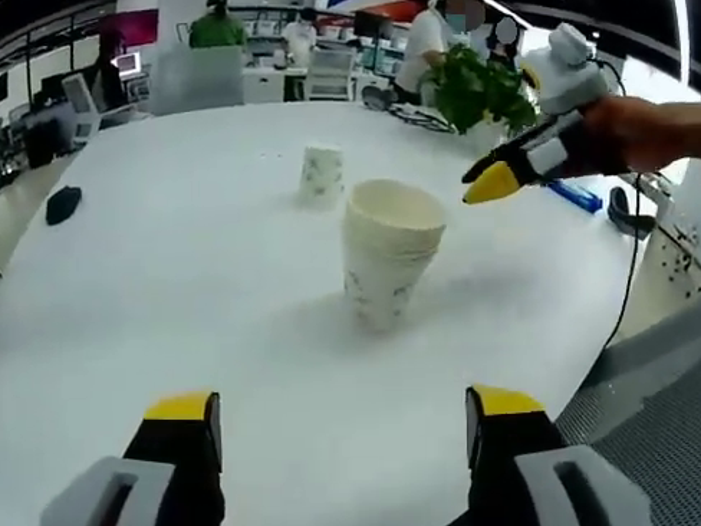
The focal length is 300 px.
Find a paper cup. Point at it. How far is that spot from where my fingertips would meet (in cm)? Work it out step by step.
Where the fingertips would meet: pixel (335, 367), depth: about 12.4 cm
Paper cup: pixel (322, 167), depth: about 38.5 cm
Forward = object depth - fingertip depth = 38.5 - 12.4 = 26.1 cm
Right of the fingertips: about -2.2 cm
Down from the fingertips: about -15.9 cm
Total distance = sqrt(forward^2 + right^2 + down^2) = sqrt(26.1^2 + (-2.2)^2 + (-15.9)^2) = 30.6 cm
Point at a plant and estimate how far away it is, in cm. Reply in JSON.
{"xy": [474, 88], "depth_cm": 62.5}
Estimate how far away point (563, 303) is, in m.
0.308
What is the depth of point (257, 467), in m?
0.158
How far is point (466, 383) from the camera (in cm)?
22.3
